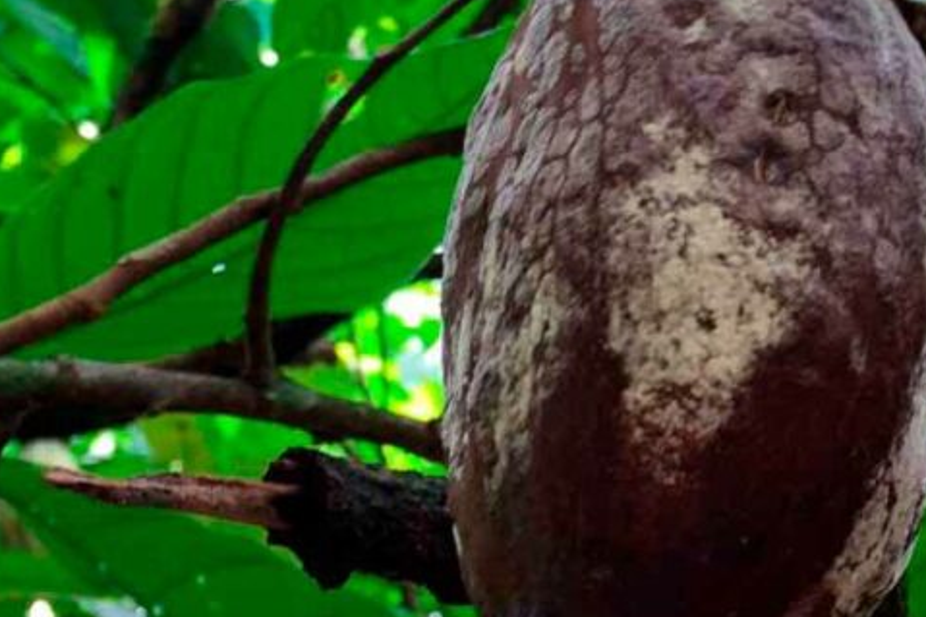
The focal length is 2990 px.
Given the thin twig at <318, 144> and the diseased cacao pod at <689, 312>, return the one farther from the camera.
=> thin twig
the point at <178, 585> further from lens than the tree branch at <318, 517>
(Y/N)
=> Y
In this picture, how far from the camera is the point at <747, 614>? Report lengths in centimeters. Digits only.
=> 47.2
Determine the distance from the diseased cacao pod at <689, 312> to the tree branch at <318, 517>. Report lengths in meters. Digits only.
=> 0.161
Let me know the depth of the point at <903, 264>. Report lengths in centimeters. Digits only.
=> 48.2
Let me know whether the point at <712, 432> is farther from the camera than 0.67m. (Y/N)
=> N
